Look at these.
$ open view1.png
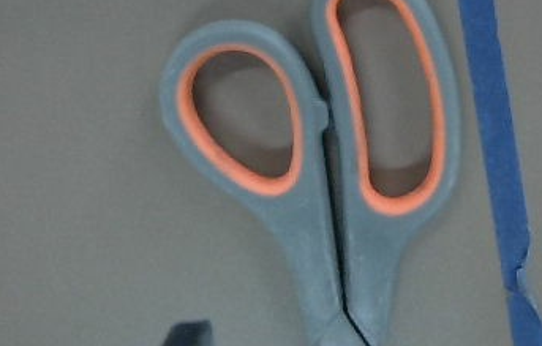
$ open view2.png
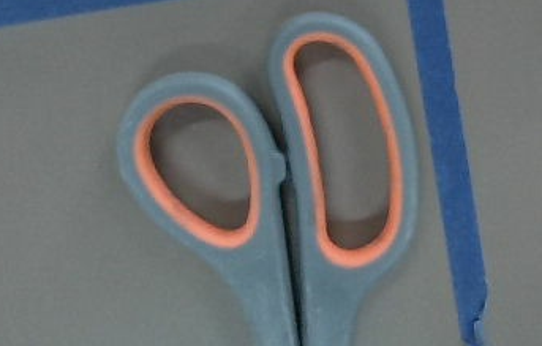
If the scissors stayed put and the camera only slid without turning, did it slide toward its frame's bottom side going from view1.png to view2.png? no
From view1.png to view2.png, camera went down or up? up
